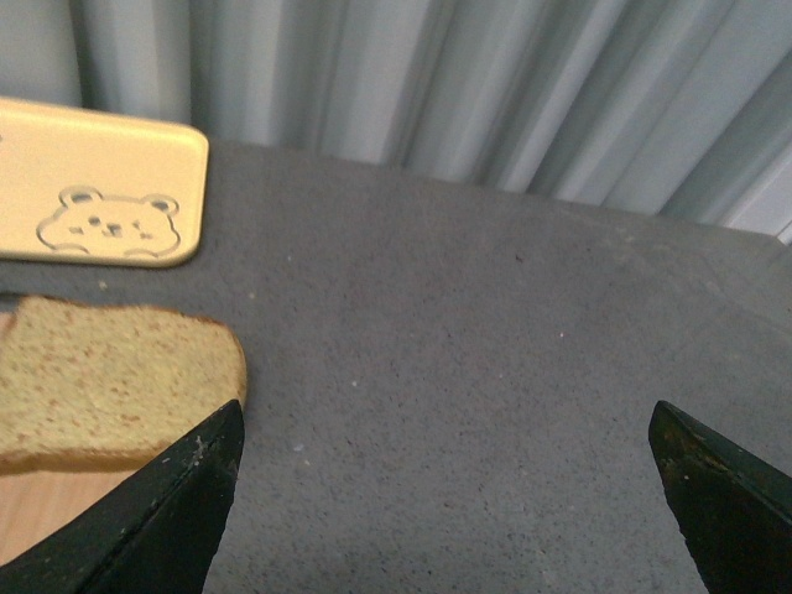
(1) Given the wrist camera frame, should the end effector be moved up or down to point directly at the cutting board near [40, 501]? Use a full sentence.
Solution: For the jaws to point directly at the cutting board near [40, 501], the camera frame direction is down.
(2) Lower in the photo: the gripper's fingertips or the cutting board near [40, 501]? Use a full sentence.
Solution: In the photo, the cutting board near [40, 501] appears lower than the gripper's fingertips.
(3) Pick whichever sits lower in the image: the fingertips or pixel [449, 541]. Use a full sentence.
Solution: Pixel [449, 541] is lower in the image.
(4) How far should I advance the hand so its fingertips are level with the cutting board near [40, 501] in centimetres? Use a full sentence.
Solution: For the fingertips to be even with the cutting board near [40, 501], the arm must advance 9.2 centimeters.
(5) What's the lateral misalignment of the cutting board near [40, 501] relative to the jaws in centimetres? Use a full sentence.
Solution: In the left-right direction, the cutting board near [40, 501] is displaced from the claw by 19.4 centimeters to the left.
